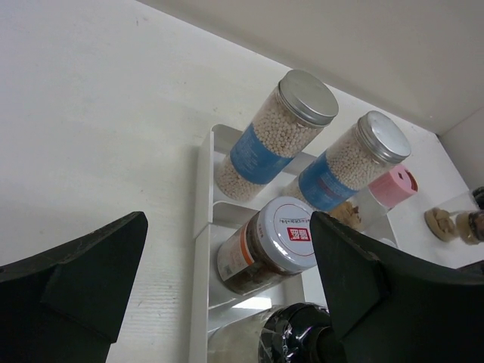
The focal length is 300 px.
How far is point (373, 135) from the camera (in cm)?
27.2
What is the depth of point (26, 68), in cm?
31.9
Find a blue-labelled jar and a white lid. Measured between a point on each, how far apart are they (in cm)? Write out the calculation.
Blue-labelled jar: at (301, 106), depth: about 24.3 cm
White lid: at (283, 222), depth: about 22.9 cm
Difference in the image plane: about 9.6 cm
Depth difference = 24.3 - 22.9 = 1.4 cm
Straight-line distance = sqrt(difference in the image plane^2 + depth difference^2) = sqrt(9.6^2 + 1.4^2) = 9.7 cm
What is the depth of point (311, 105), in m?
0.245
